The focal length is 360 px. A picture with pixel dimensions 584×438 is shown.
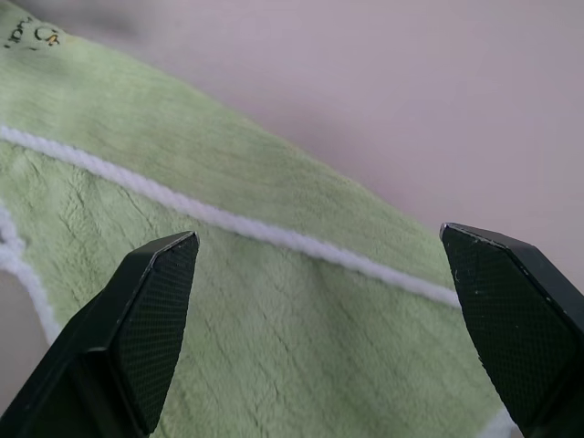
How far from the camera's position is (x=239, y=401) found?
0.14 m

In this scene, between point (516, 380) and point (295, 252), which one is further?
point (295, 252)

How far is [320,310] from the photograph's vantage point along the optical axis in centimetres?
15.4

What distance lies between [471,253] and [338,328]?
7.8 cm

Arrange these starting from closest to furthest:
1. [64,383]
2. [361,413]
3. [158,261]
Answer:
[64,383], [158,261], [361,413]

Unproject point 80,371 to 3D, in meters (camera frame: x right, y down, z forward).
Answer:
(-0.032, 0.024, 0.055)

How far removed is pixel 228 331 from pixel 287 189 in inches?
2.99

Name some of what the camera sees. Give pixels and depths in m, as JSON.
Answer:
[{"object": "cloth", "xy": [275, 319], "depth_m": 0.152}]

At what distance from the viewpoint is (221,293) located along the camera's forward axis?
158mm

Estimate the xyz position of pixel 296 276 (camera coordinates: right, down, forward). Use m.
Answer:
(0.004, 0.026, 0.161)

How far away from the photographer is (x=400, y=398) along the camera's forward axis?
0.451 ft

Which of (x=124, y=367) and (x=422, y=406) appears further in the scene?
(x=422, y=406)

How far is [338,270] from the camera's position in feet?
0.53

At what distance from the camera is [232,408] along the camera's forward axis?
136 millimetres

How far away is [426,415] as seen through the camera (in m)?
0.13

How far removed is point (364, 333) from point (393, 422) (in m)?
0.03

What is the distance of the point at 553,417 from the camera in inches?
2.43

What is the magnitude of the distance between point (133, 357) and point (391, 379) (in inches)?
4.37
